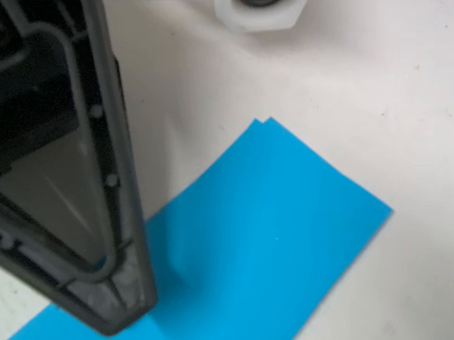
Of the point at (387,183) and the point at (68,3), the point at (387,183) is lower.
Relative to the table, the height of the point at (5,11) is 65 mm.
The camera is 116 mm above the table.
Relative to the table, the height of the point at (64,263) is 33 mm.
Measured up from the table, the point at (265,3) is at 32 mm.
